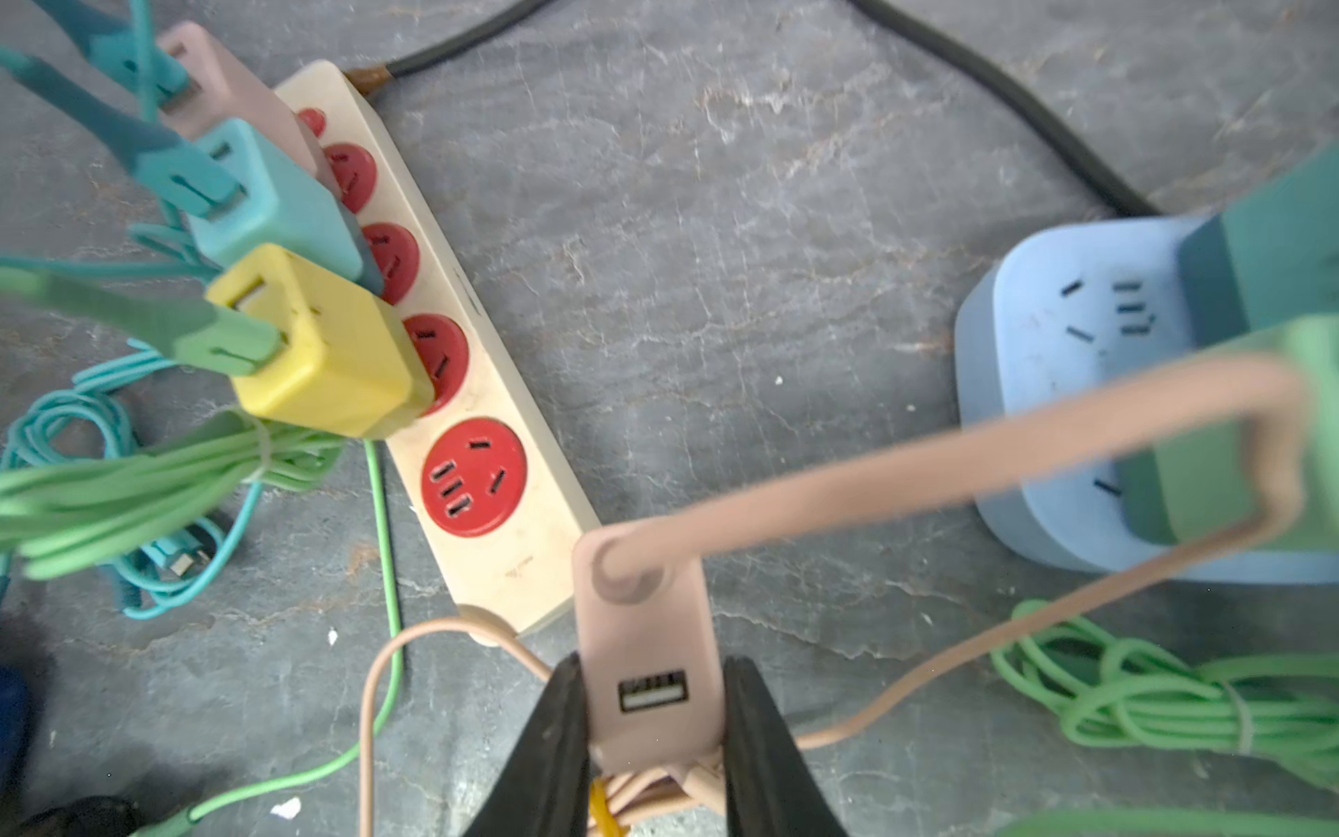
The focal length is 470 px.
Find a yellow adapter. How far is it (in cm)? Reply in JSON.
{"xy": [346, 381], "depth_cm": 12.2}
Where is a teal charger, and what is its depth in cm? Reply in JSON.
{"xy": [286, 210], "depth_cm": 13.0}
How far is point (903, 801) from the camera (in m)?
0.14
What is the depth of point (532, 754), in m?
0.07
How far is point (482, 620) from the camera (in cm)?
14.5
